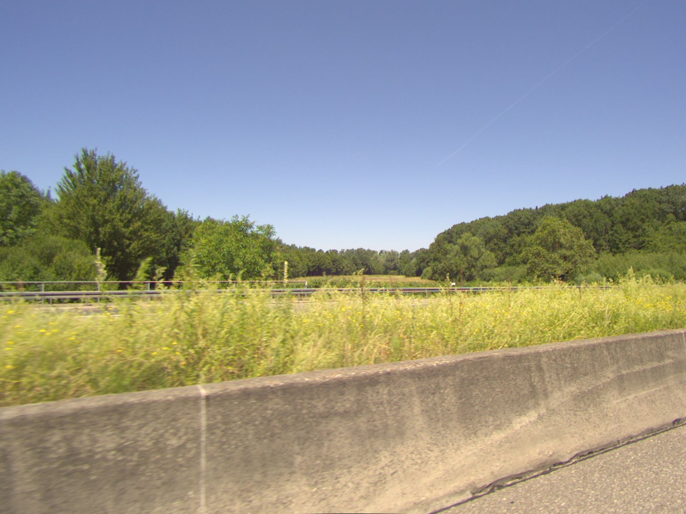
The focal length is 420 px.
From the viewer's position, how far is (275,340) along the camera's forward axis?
3.09 m

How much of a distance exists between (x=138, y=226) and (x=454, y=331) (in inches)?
1440

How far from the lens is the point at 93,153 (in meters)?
36.0

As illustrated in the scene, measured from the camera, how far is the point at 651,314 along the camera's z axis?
16.9 ft

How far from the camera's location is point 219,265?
25.1m

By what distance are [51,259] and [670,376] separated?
25.2m

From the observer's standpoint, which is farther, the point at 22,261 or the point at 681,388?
the point at 22,261

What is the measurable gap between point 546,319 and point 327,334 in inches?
105

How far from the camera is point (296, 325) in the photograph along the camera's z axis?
3301 mm

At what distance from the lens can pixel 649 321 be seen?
4830mm

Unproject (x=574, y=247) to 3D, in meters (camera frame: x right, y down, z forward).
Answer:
(39.62, -1.50, 70.87)

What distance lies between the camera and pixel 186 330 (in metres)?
2.95

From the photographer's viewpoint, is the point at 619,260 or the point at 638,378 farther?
the point at 619,260

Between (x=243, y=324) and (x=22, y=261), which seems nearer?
(x=243, y=324)

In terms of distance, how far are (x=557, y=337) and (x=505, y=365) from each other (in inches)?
53.1

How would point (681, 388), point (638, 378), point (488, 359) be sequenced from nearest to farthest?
point (488, 359) < point (638, 378) < point (681, 388)

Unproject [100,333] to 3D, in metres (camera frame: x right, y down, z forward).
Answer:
(-1.69, 0.52, 3.01)

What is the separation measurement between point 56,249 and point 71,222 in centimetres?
1510

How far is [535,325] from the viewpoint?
4224mm

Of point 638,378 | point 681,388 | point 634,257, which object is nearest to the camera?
point 638,378

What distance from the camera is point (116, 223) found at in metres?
33.6

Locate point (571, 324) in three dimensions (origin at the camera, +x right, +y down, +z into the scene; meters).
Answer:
(2.49, 0.70, 4.49)

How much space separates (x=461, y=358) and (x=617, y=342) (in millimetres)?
1991
